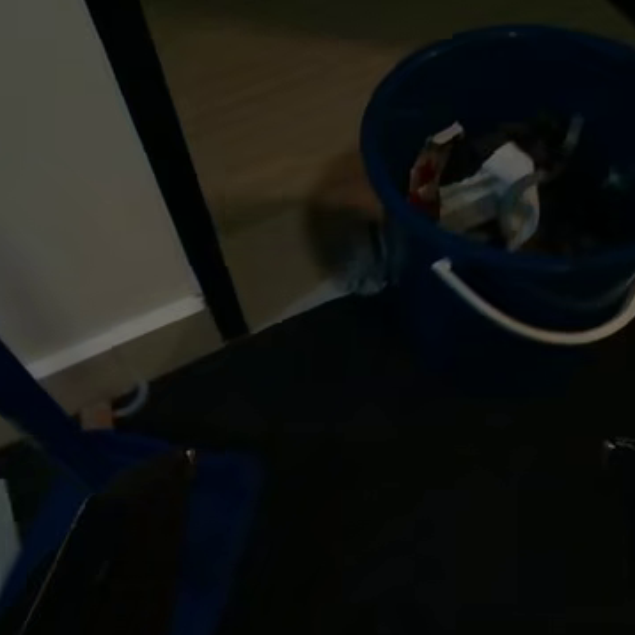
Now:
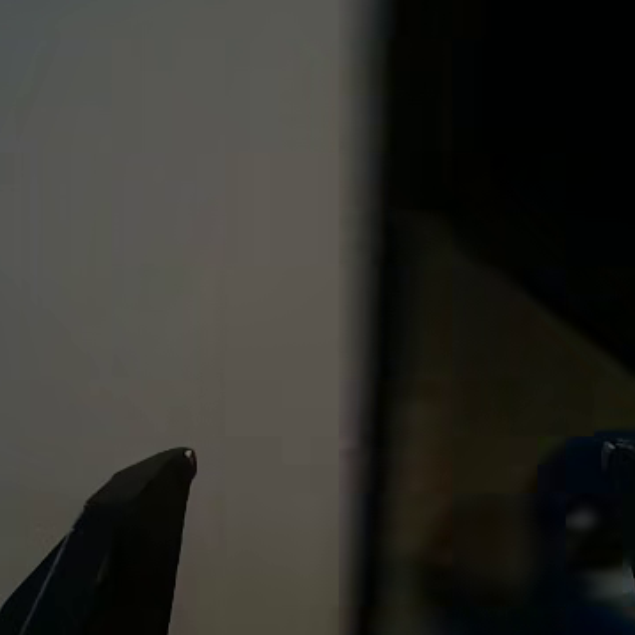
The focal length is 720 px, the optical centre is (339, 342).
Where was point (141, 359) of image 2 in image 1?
out of view
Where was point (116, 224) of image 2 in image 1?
out of view
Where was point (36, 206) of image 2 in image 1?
out of view
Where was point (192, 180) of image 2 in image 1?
out of view
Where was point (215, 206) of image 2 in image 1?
out of view
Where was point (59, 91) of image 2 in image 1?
out of view
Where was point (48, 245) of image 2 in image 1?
out of view
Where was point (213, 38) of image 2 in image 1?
out of view
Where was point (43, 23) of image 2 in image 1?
out of view
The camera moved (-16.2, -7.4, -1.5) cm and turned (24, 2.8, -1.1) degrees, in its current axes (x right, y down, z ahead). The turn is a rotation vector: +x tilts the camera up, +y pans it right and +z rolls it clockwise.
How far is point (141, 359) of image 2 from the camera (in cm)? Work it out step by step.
Match in image 1: out of view, so can't triangulate
Depth ~ 41.4 cm
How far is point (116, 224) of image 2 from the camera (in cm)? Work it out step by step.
Match in image 1: out of view, so can't triangulate
Depth ~ 36.9 cm
